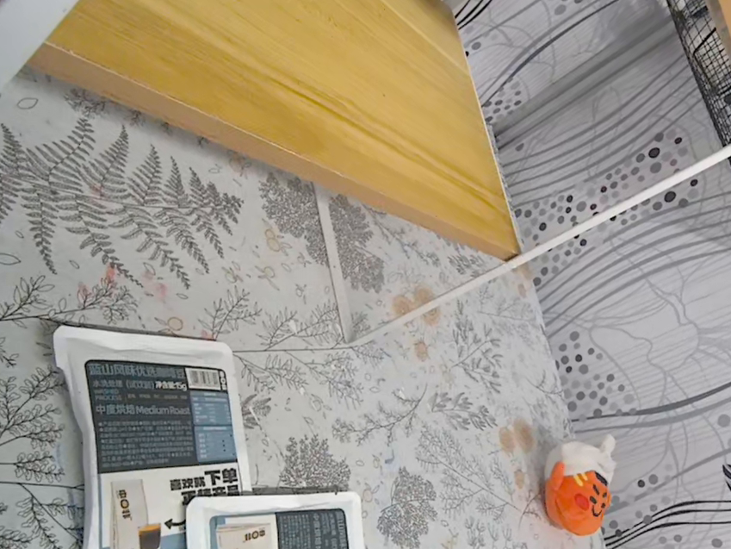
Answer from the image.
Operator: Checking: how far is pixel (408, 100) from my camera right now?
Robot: Pixel (408, 100) has a depth from the camera of 35.3 centimetres.
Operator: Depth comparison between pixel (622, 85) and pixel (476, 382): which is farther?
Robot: Ranking pixel (622, 85) and pixel (476, 382) by depth, the farther comes out as pixel (622, 85).
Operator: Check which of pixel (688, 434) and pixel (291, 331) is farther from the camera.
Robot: Between pixel (688, 434) and pixel (291, 331), the more distant from the lens is pixel (688, 434).
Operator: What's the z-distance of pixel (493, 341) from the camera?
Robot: From the look of it, pixel (493, 341) is 65.4 centimetres from the camera.
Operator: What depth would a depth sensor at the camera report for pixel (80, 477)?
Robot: The camera sees pixel (80, 477) at a depth of 31.0 centimetres.
